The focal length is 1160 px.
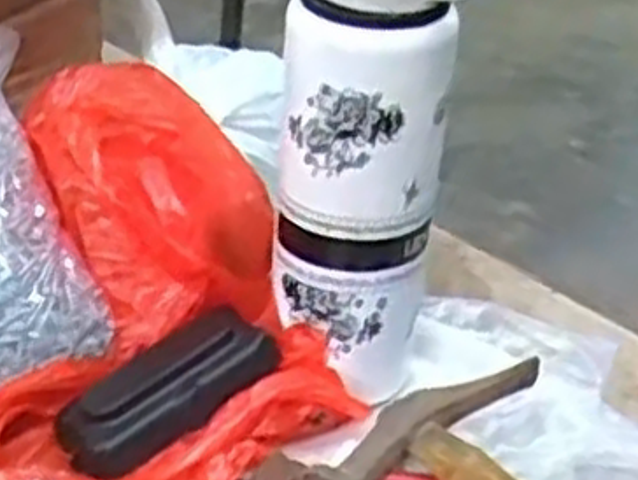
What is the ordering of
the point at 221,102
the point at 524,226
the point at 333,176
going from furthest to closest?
the point at 524,226, the point at 221,102, the point at 333,176

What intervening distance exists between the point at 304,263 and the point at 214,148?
3.20 inches

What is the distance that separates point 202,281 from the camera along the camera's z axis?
1.836 ft

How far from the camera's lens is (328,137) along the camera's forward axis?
1.634 feet

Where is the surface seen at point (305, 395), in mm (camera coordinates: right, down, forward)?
(-6, 74, 553)

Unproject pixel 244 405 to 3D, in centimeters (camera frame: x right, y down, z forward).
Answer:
(-3.4, 7.6, 52.7)

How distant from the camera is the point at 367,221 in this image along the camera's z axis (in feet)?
1.711

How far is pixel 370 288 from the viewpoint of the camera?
54.4cm

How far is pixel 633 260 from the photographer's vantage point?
7.357 ft

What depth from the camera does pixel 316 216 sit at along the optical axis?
52.5cm

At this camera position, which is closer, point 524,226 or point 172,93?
point 172,93

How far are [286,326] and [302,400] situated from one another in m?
0.038

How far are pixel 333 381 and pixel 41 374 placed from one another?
0.467 ft

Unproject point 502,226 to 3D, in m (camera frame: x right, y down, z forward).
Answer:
(0.355, -0.024, 2.291)

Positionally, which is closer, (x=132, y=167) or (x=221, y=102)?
(x=132, y=167)

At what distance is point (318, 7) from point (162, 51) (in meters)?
0.221

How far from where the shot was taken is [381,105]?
19.19 inches

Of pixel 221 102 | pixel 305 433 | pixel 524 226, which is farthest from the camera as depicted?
pixel 524 226

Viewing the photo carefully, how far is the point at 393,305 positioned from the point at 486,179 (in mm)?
1864

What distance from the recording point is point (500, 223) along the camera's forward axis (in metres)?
2.301

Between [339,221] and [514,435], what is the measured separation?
14.1cm

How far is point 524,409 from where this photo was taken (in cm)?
57.9
